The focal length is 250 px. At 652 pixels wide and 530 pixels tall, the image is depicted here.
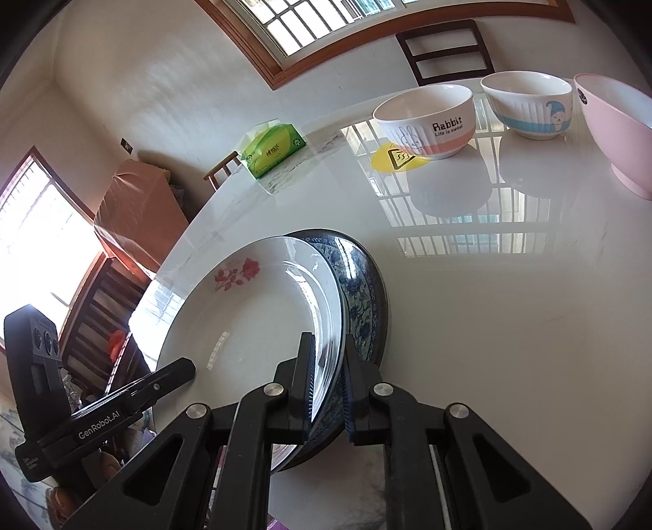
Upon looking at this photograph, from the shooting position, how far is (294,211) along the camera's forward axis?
0.315 m

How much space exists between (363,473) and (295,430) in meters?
0.081

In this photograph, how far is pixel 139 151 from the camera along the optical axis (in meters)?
1.752

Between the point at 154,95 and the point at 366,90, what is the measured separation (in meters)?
1.517

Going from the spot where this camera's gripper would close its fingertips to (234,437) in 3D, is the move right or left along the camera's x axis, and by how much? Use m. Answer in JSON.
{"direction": "left", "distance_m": 0.026}

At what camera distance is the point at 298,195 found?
0.339 m

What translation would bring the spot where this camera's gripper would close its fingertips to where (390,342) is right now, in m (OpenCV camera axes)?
(0.039, 0.004, 0.019)

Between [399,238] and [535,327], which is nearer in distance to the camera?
[535,327]

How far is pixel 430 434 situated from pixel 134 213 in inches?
92.14

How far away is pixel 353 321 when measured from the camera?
12.9 cm

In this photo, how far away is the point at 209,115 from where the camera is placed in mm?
1254

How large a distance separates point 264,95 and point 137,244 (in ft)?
5.062

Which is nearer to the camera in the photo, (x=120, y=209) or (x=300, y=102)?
(x=300, y=102)

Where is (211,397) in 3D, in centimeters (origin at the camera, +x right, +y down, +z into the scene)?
(-8.8, 9.3, 16.4)

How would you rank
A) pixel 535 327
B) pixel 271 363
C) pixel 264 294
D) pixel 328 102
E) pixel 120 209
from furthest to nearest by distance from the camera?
pixel 120 209, pixel 328 102, pixel 264 294, pixel 271 363, pixel 535 327

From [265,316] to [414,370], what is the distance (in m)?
0.108

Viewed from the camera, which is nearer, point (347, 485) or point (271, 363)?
point (347, 485)

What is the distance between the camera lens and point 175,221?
6.265ft

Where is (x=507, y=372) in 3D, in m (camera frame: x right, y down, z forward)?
(0.095, 0.050, 0.099)

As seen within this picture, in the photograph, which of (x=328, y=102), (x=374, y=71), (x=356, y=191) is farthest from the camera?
(x=328, y=102)

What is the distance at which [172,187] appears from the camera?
1.947 metres

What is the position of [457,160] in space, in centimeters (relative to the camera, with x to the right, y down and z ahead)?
(13.5, -11.9, 21.0)

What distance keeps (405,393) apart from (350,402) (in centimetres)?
1.8

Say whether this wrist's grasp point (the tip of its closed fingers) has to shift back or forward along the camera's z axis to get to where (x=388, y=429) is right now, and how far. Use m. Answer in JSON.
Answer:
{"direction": "back", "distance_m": 0.066}

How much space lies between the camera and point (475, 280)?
0.455ft

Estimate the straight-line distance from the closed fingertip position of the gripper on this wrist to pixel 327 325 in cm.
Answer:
1.1

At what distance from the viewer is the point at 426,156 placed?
219 millimetres
